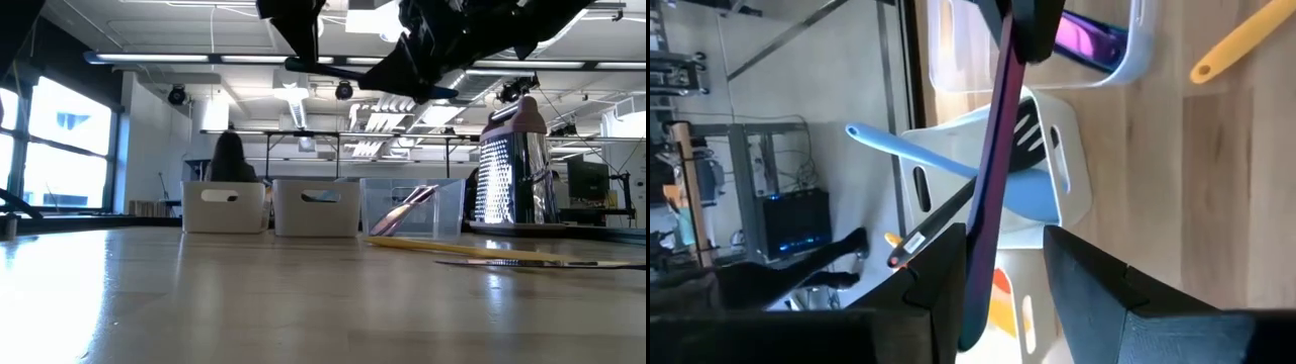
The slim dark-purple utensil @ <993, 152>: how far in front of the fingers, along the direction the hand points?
The gripper's remaining advance to be level with the slim dark-purple utensil @ <993, 152> is 1.1 centimeters.
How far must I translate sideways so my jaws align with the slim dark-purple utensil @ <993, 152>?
With respect to the gripper tips, the lateral displacement of the slim dark-purple utensil @ <993, 152> is 0.4 centimeters left.
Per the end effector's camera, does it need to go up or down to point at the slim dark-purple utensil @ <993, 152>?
As shown by the wrist cam, the gripper reaches the slim dark-purple utensil @ <993, 152> in aim by moving up.
